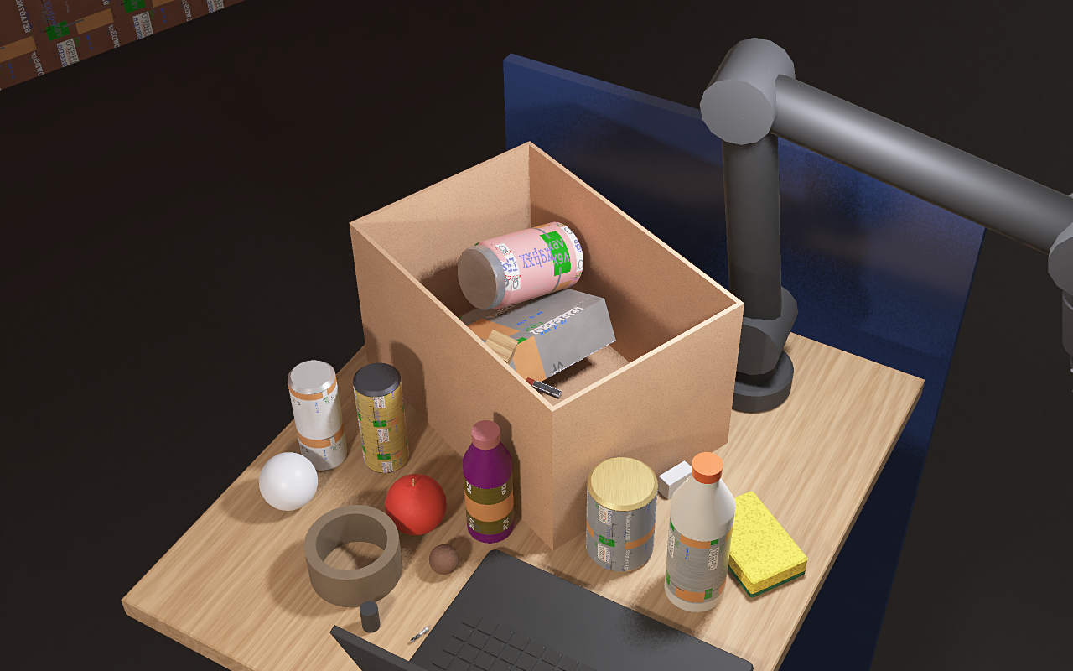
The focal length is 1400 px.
- the jar at <520, 266> estimated length: 0.5 ft.
- the bottle at <699, 537> - width: 0.2 ft.
- the jar at <520, 266> width (real): 0.3 ft.
- the cap at <370, 616> range from camera: 4.7 ft.
